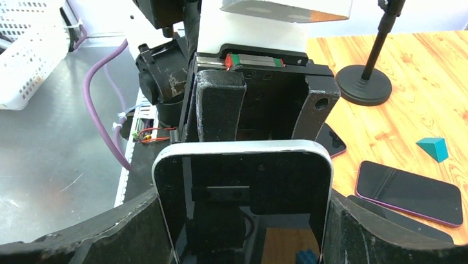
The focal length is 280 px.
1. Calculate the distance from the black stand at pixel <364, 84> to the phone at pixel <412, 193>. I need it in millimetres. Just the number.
237
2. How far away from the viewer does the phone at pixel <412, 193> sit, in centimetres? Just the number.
40.4
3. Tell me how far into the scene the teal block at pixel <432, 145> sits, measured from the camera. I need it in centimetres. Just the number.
44.8
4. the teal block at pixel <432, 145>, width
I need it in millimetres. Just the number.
45
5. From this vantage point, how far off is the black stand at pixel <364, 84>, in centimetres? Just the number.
53.9
